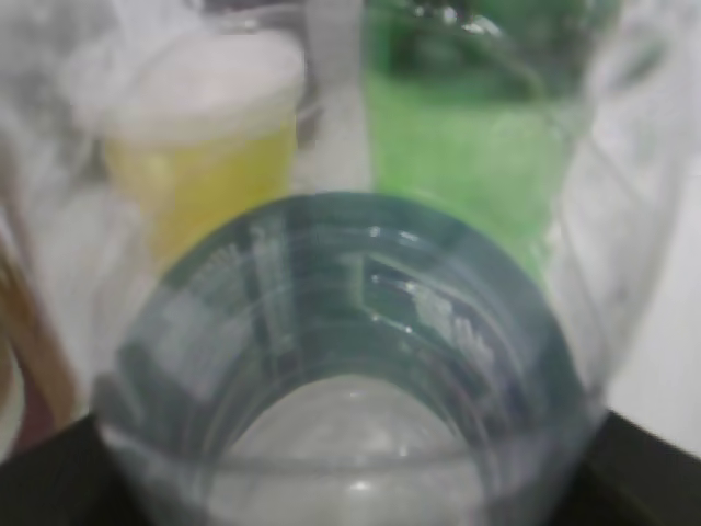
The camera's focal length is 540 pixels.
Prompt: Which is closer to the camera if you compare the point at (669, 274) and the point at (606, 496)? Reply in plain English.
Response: That's the point at (606, 496).

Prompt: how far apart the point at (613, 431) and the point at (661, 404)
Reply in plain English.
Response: That's roughly 8.3 centimeters.

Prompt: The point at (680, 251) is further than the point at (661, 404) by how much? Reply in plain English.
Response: 4.8 centimeters.

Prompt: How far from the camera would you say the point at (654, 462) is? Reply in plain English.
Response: About 6.5 centimeters from the camera.

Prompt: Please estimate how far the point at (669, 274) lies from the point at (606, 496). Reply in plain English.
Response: Best guess: 14.6 centimeters.

